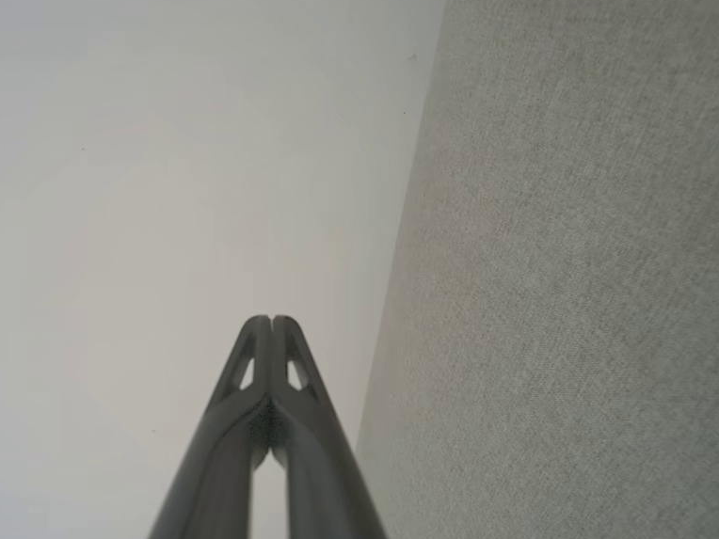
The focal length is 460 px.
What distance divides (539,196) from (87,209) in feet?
1.74

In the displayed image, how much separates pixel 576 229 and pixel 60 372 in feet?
2.38

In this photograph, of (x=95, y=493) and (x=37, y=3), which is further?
(x=95, y=493)

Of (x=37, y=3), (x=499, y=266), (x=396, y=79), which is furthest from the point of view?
(x=396, y=79)

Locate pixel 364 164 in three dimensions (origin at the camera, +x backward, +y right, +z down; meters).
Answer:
(-0.622, 0.007, -0.138)

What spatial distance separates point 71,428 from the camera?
2.323 ft

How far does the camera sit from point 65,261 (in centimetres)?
56.9

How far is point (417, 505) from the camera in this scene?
358 millimetres

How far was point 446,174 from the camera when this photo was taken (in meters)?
0.32

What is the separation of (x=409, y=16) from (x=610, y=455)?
0.51m

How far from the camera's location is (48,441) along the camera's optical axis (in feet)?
2.33

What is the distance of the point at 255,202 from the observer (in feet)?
1.99

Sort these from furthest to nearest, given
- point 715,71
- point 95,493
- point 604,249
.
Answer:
point 95,493 → point 604,249 → point 715,71

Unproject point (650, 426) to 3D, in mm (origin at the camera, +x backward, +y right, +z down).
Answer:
(-168, 91, 50)

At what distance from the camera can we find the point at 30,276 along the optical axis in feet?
1.85

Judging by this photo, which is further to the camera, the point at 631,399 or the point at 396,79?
the point at 396,79

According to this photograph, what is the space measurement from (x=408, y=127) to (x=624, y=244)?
0.47 metres

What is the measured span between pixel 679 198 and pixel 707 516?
0.09m

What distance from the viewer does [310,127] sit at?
57.9cm

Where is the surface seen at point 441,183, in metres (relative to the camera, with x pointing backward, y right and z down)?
(-0.323, 0.053, -0.057)

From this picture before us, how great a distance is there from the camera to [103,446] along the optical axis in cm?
74.3

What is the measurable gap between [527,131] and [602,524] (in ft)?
0.53

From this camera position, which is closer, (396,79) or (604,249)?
(604,249)
